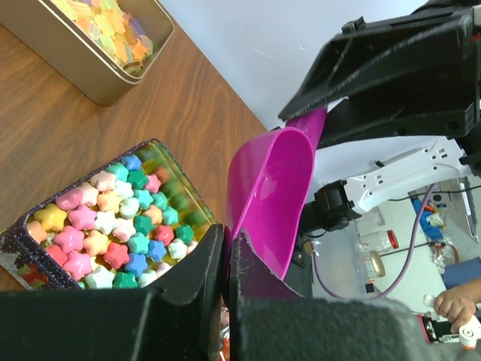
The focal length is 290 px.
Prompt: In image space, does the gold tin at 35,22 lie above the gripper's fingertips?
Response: Yes.

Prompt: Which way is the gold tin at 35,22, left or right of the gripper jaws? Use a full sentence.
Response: From the hand's current position, the gold tin at 35,22 is to the left.

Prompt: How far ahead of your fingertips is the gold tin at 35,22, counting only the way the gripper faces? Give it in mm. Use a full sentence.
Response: Depth-wise, along the approach, the gold tin at 35,22 lies in front of the fingers by 220 mm.

